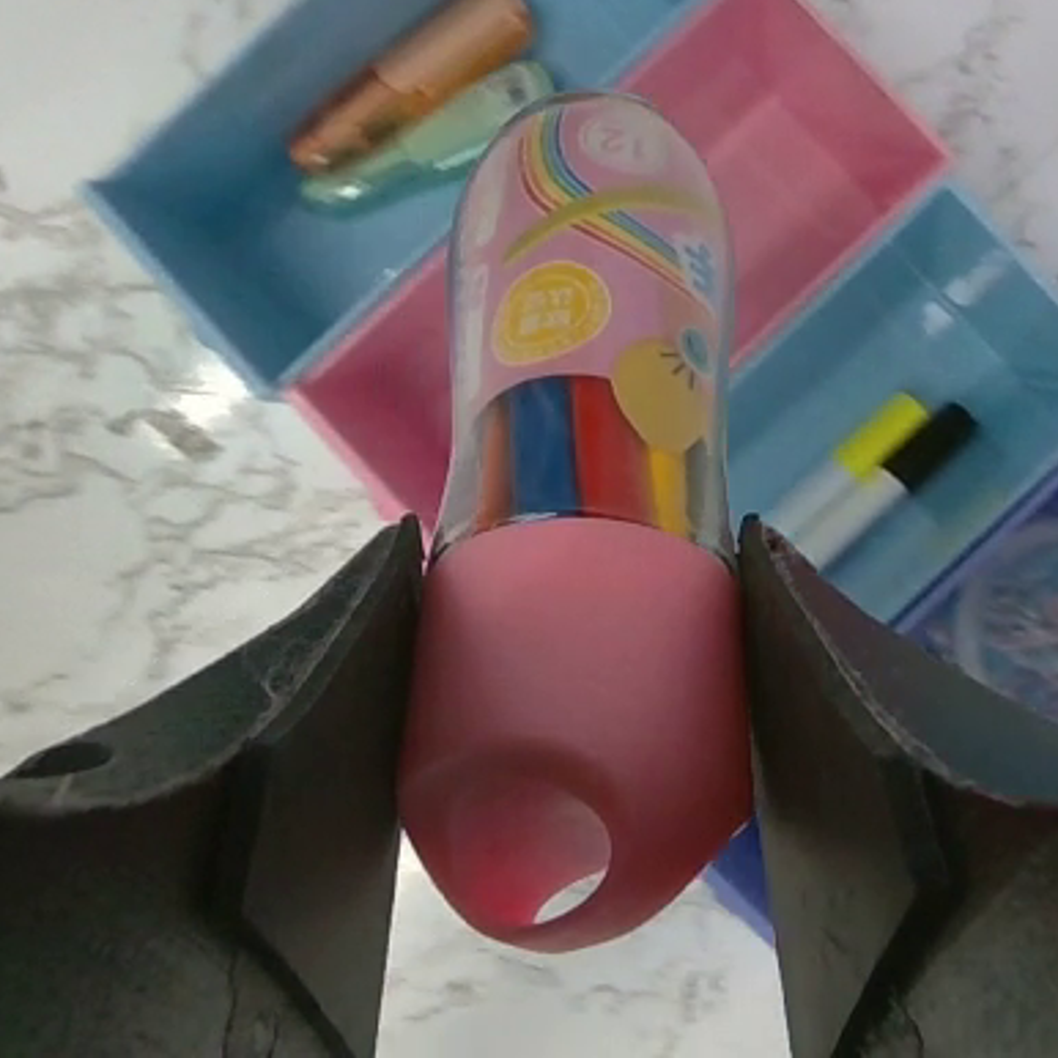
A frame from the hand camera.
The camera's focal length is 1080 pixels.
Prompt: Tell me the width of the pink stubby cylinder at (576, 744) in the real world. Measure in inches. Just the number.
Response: 1.5

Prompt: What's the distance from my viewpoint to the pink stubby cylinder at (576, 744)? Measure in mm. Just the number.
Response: 110

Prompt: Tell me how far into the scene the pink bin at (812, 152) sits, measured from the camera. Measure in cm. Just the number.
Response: 34.0

